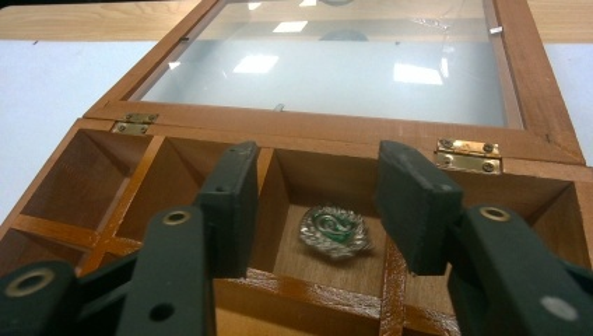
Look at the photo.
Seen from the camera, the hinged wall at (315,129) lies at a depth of 0.151 metres.
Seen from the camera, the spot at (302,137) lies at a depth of 0.148 metres.
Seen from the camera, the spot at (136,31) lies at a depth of 0.354 metres.
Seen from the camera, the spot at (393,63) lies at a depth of 0.222 metres.
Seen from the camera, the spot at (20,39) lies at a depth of 0.359 metres.
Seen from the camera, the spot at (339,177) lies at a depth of 0.153 metres.
